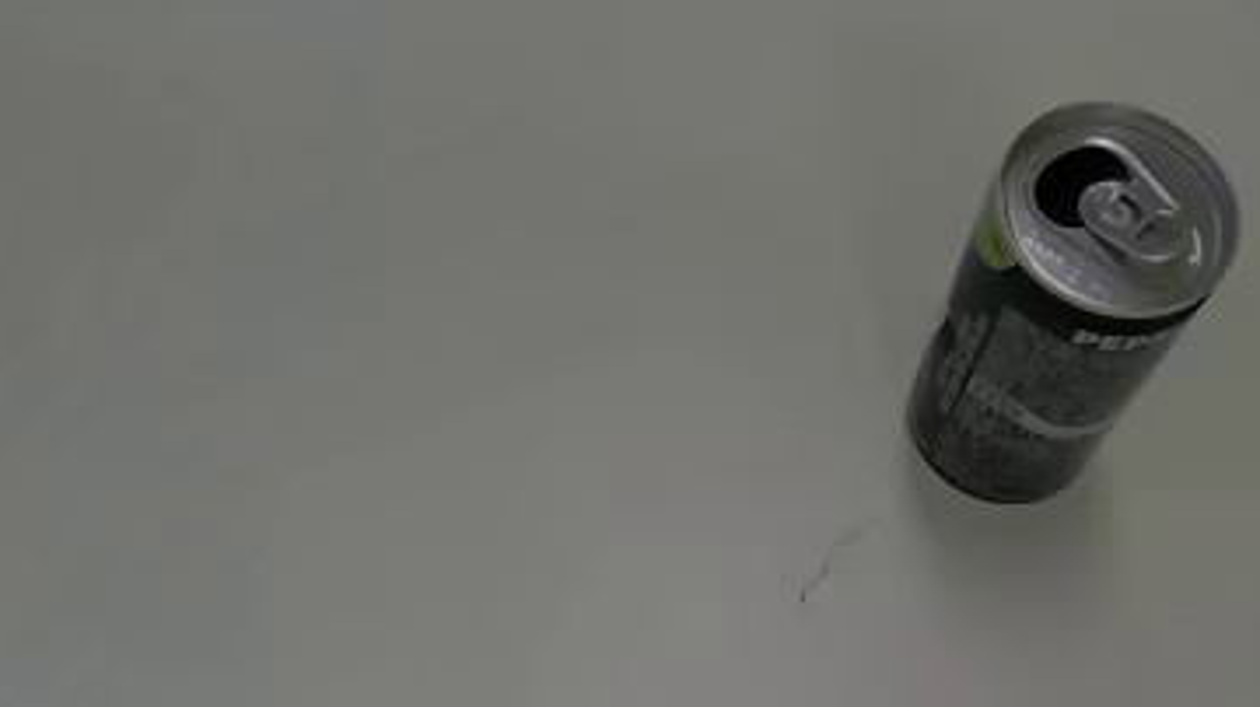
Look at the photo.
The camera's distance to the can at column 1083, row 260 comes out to 27.8 cm.
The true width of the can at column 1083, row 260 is 4.7 cm.
